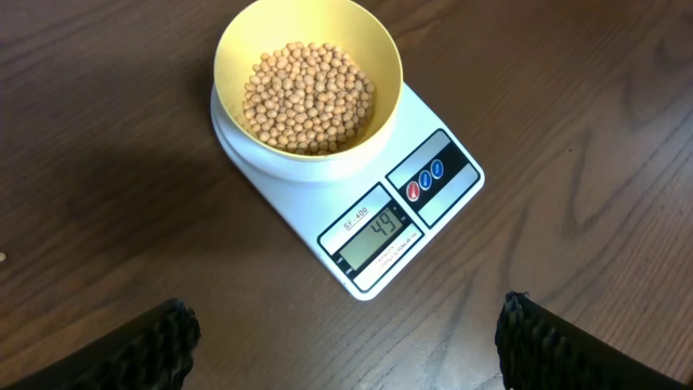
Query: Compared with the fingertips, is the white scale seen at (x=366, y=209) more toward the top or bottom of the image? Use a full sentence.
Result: The white scale seen at (x=366, y=209) is closer to the top edge than the fingertips.
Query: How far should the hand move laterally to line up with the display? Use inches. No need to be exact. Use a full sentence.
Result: The lateral shift required before the jaws line up with the display is 1 in to the right.
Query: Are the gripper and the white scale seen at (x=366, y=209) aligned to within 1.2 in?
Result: Nope
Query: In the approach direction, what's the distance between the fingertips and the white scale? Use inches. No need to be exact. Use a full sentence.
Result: The forward distance from the fingertips along the gripper's axis to the white scale is 7 in.
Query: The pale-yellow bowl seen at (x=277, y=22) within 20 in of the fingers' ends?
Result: Yep
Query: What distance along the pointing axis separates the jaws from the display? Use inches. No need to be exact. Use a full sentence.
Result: The axial distance from the jaws to the display is 6 in.
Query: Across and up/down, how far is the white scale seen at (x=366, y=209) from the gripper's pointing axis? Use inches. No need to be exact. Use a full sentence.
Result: The sideways and vertical offset from the gripper's axis to the white scale seen at (x=366, y=209) is 1 in to the right and 2 in down.
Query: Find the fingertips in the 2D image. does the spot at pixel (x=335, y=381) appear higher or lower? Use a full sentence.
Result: In the 2D image, the spot at pixel (x=335, y=381) appears lower than the fingertips.
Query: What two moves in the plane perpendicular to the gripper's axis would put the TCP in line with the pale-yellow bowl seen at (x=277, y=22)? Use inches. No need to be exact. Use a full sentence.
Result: In gripper coordinates, pointing the fingers straight at the pale-yellow bowl seen at (x=277, y=22) calls for a shift of 2 in to the left and 3 in up.
